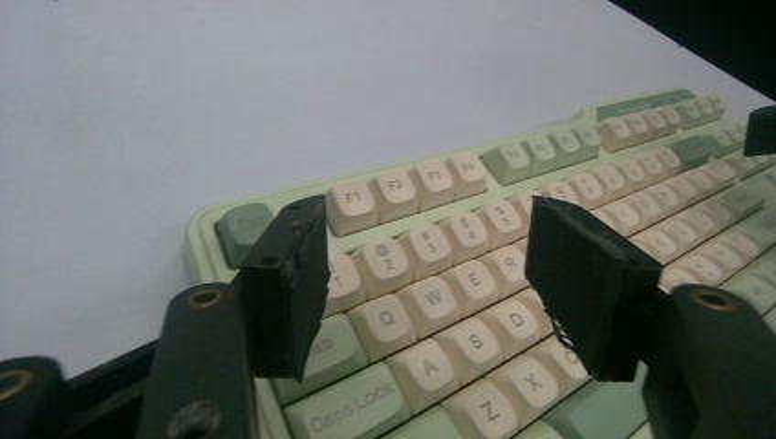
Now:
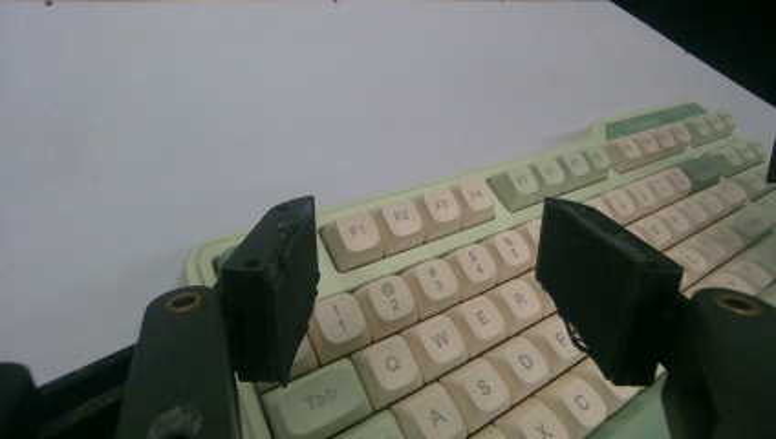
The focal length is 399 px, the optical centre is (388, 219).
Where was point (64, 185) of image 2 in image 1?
[71, 163]
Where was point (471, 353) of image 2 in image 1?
[463, 313]
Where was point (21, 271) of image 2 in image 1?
[29, 241]
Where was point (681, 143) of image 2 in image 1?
[671, 125]
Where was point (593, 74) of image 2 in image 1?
[587, 65]
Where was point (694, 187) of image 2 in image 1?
[684, 165]
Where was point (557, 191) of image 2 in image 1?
[548, 166]
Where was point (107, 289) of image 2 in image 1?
[112, 258]
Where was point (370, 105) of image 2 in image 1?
[367, 92]
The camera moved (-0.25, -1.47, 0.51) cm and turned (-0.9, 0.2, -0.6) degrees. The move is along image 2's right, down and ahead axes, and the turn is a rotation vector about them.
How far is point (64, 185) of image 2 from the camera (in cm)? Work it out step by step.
Match in image 1: (71, 163)
Lens distortion: small
Corrected for the turn = (71, 163) rotated by (0.9, -0.2, 0.6) degrees = (69, 153)
Parallax in y = 153 − 185 = -32 px
Pixels from centre = 153 − 219 = -66 px
Depth = (focal length × move down − pixels from centre × move ahead) / parallax = (399 × (-1.47) − (-66) × 0.51) / (-32) = (-586.53 − (-33.66)) / (-32) = -552.87 / (-32) = 17.3 cm
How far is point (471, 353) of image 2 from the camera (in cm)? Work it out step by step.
Match in image 1: (463, 313)
Lens distortion: small
Corrected for the turn = (463, 313) rotated by (0.9, -0.2, 0.6) degrees = (460, 307)
Parallax in y = 307 − 353 = -46 px
Pixels from centre = 307 − 219 = 88 px
Depth = (focal length × move down − pixels from centre × move ahead) / parallax = (399 × (-1.47) − 88 × 0.51) / (-46) = (-586.53 − 44.88) / (-46) = -631.41 / (-46) = 13.7 cm
